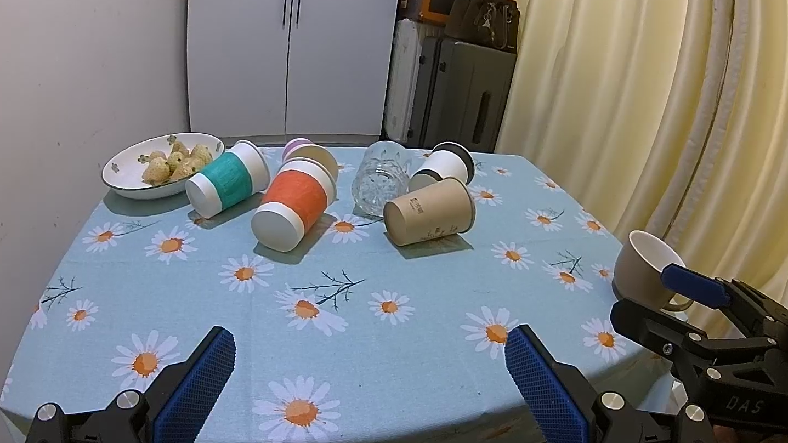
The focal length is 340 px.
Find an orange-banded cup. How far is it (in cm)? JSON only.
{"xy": [302, 189], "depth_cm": 34.9}
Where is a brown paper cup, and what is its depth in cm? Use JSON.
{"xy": [439, 209], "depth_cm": 36.3}
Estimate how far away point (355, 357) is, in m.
0.26
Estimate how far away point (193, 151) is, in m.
0.47
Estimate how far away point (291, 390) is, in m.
0.23
